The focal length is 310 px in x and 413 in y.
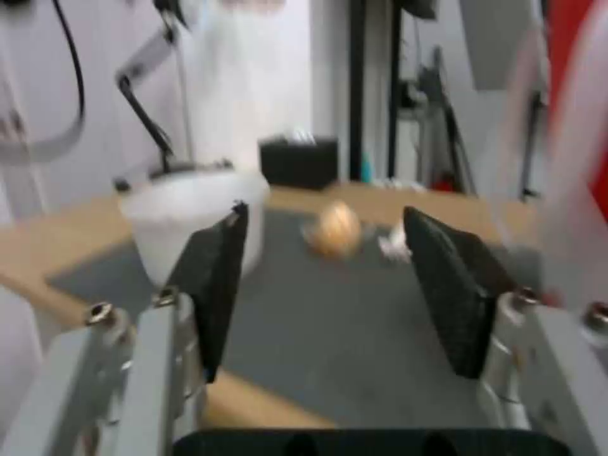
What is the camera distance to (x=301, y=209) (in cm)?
72.0

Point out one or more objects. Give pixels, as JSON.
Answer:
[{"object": "bowl", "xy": [190, 215]}]

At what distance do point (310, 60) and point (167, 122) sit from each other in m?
0.623

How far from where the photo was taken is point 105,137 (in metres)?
1.274

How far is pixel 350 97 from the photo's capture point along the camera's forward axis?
3.214 feet

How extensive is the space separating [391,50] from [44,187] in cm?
141.0

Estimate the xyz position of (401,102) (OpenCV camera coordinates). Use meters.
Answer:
(0.573, -0.554, 1.856)

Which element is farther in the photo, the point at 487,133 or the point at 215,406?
the point at 487,133

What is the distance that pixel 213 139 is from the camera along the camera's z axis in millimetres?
1131

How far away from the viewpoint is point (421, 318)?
38.0 cm

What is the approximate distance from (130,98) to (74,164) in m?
0.412

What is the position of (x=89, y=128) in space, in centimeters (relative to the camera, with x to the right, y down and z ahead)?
(-85.0, -28.5, 121.2)

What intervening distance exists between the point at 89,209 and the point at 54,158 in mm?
517

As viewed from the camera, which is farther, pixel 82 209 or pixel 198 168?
pixel 198 168

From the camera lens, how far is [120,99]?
1.282 metres

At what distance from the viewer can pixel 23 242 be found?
63.1 cm

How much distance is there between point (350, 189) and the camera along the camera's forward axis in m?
0.833

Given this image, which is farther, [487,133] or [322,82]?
[487,133]
